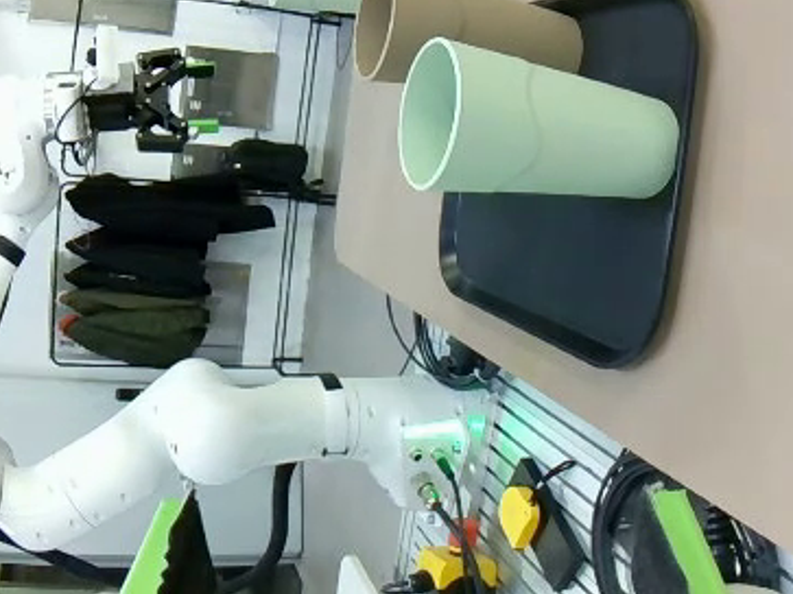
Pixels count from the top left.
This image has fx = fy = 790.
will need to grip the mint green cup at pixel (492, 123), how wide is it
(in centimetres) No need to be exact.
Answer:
Just about 7 cm.
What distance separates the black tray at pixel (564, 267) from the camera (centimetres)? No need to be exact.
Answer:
I'd estimate 59 cm.
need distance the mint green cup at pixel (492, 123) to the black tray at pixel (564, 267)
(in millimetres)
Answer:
~211 mm
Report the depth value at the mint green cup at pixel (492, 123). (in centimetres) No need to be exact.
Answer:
Depth: 41 cm.
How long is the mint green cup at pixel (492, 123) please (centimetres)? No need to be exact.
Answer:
Maybe 17 cm.
